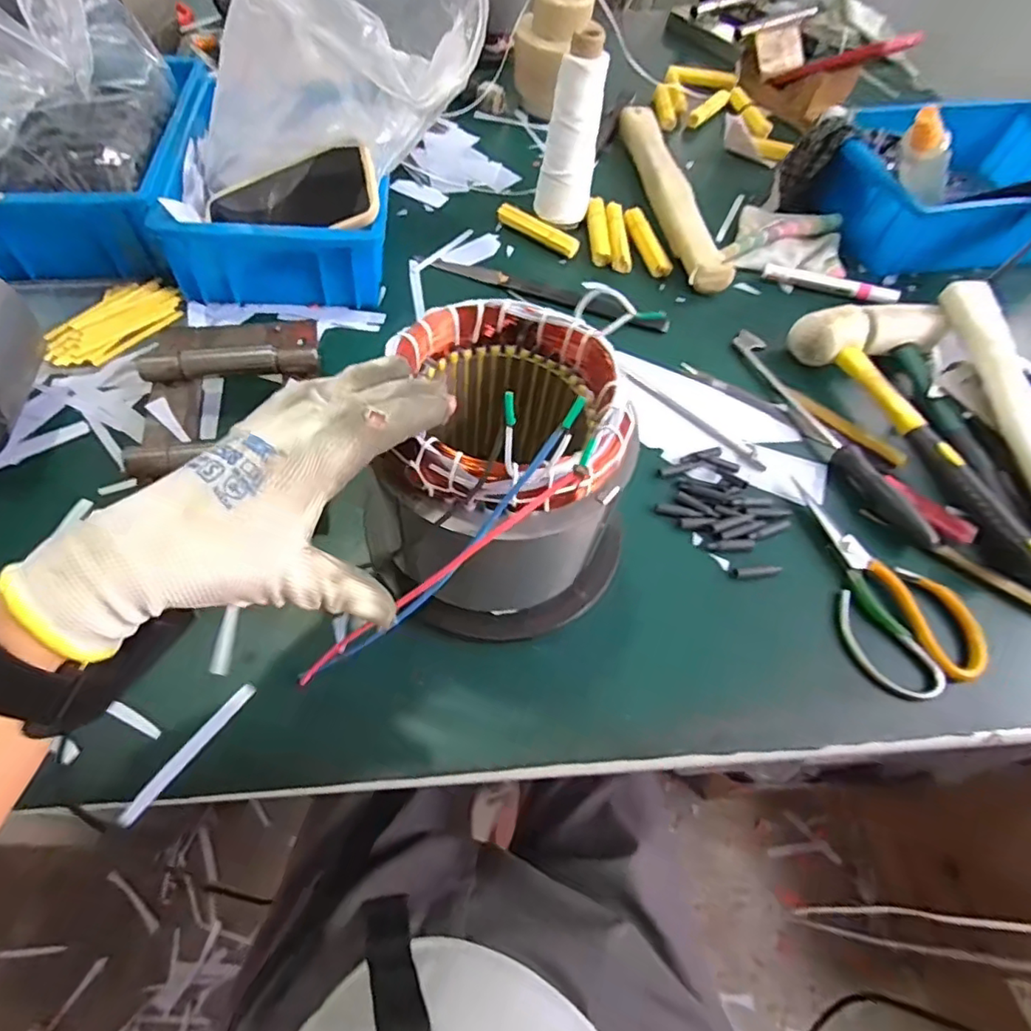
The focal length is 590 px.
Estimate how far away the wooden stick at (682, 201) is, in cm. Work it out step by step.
Edges: (623, 109), (721, 292)
True size: about 24.5 cm
Size in pixels = sqrt((721 - 623)^2 + (292 - 109)^2) = 208 px
Distance = focal length * true size / size in pixels = 590 * 24.5 / 208 = 69.5 cm
